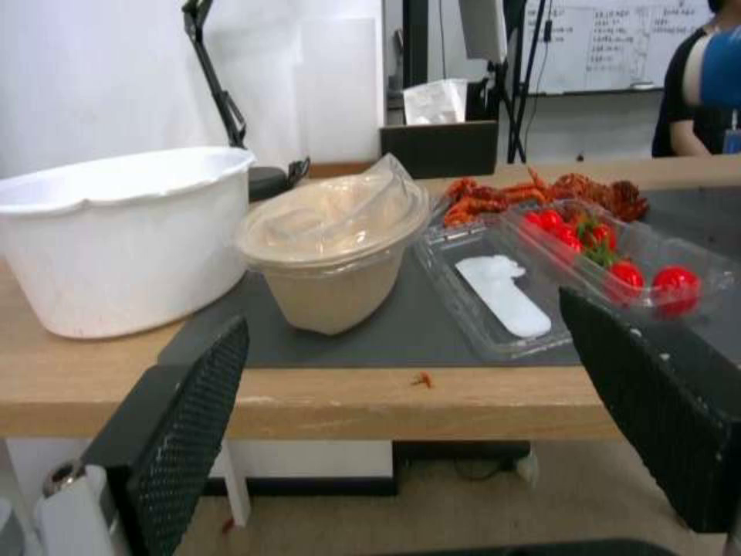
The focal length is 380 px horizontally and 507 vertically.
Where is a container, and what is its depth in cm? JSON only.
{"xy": [328, 242], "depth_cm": 25.5}
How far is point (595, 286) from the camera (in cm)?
30.6
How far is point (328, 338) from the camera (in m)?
0.308
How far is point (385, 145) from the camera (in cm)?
73.3
